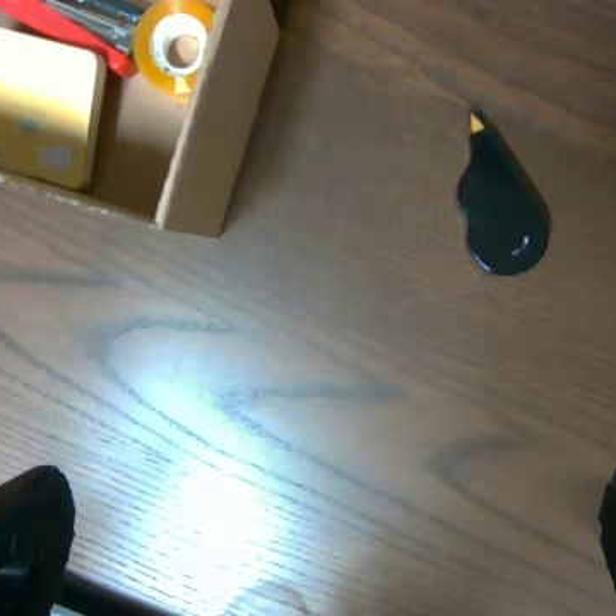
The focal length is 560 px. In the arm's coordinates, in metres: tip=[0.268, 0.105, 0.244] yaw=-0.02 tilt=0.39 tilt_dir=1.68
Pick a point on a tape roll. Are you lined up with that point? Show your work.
Tape roll: at (180, 36)
Spot straight below the gripper: (351, 344)
Gap right in the picture ≈ -0.103 m
Gap up in the picture ≈ 0.185 m
Picture right, in the arm's axes = (cos(yaw), sin(yaw)) = (cos(-0.02), sin(-0.02)) = (1.000, -0.020)
Picture up, in the arm's axes = (-sin(yaw), cos(yaw)) = (0.020, 1.000)
Move = gap right × picture right + gap up × picture up = -0.103 × (1.000, -0.020) + 0.185 × (0.020, 1.000) = (-0.099, 0.187) m
New position = tip + move = (0.268, 0.105) + (-0.099, 0.187) = (0.169, 0.292) m
Distance to move = √((-0.099)² + 0.187²) = 0.212 m
Lined up (within 0.02 m)? 0.212 ≥ 0.02, so no
